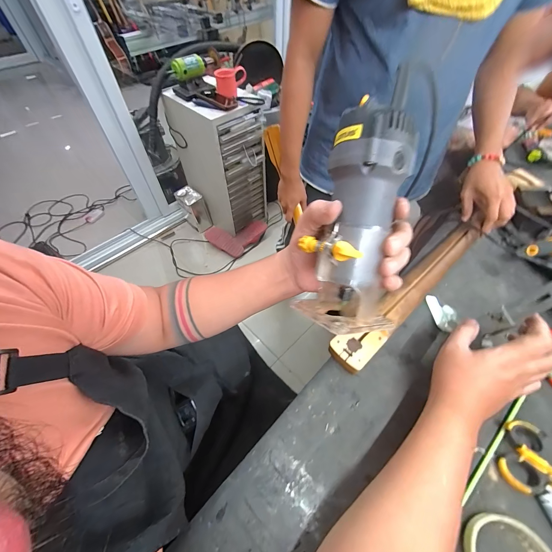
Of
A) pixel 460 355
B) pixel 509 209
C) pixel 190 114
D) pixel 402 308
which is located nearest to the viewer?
pixel 460 355

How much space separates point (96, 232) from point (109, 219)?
136 mm

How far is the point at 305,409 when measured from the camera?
0.357 m

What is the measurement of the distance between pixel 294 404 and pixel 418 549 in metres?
0.180

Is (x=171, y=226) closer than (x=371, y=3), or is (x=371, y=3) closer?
(x=371, y=3)

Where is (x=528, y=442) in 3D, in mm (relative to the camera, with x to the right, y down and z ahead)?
(326, 214, 329)

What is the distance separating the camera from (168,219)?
5.366ft

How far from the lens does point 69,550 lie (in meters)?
0.181

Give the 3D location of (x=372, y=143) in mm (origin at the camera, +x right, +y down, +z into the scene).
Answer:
(84, -116, 223)

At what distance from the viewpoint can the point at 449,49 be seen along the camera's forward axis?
453 mm

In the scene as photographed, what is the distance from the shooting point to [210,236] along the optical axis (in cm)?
156.3

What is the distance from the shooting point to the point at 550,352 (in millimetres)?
303

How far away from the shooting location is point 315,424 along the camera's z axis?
1.140 feet

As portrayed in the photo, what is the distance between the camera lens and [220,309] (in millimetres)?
377

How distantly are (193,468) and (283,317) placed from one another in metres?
0.858

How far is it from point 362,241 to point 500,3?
0.508 m

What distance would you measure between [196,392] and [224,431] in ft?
0.330

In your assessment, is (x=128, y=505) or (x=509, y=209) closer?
(x=128, y=505)

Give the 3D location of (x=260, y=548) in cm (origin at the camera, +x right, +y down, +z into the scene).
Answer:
(-1.7, 29.3, 27.4)

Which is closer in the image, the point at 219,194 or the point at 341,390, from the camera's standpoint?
the point at 341,390

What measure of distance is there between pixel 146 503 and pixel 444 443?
31.3 centimetres

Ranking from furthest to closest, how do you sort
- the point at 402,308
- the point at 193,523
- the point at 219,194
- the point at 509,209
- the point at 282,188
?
1. the point at 219,194
2. the point at 282,188
3. the point at 509,209
4. the point at 402,308
5. the point at 193,523

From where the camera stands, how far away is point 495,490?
304 millimetres
